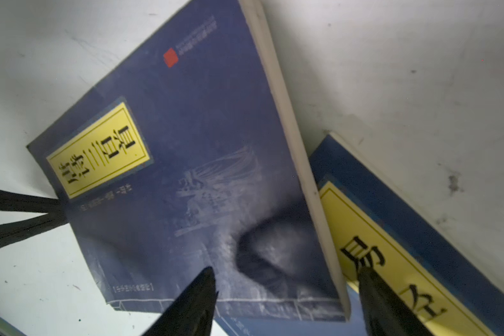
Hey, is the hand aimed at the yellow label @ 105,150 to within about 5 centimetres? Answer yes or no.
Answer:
No
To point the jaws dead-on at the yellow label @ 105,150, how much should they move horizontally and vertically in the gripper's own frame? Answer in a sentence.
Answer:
Go 10.2 centimetres left and 3.6 centimetres up.
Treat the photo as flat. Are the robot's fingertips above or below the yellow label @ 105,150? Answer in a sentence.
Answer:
In the photo, the robot's fingertips are below the yellow label @ 105,150.
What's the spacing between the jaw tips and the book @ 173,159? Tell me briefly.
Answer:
My estimate: 7.3 centimetres.
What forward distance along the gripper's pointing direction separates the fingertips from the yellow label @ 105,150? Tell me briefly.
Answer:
4.7 centimetres forward.
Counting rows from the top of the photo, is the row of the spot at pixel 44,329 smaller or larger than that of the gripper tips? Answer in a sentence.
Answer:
The row number is larger for the spot at pixel 44,329.
